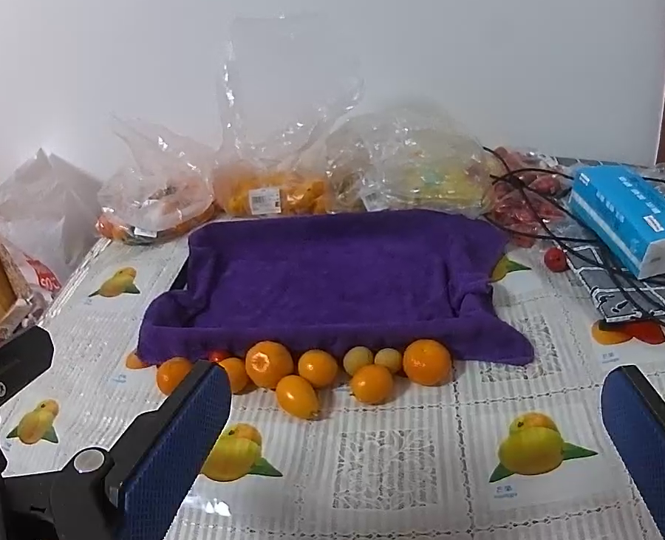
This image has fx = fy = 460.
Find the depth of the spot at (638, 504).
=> 24.3 centimeters
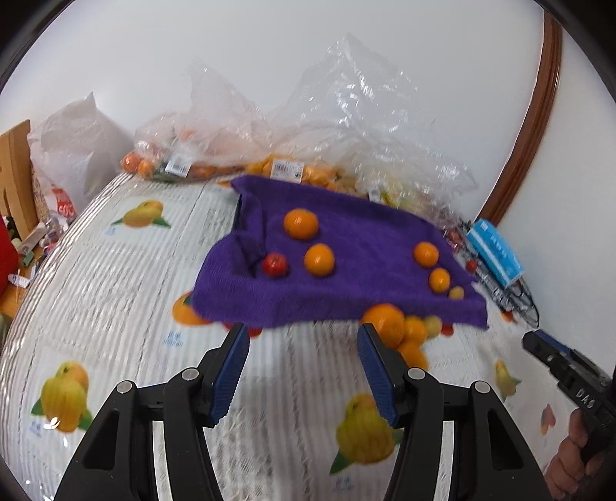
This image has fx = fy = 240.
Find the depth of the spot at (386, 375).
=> 7.5 centimeters
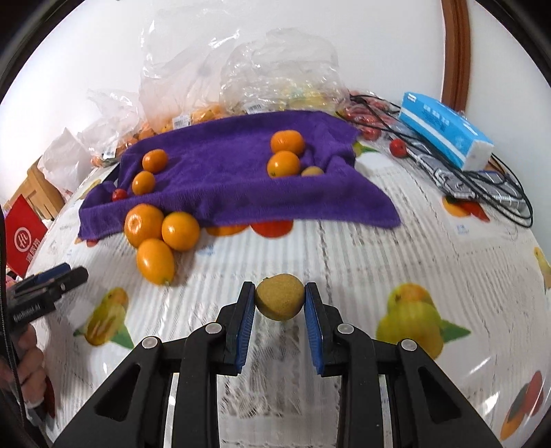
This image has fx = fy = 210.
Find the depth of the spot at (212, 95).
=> 33.2 centimeters
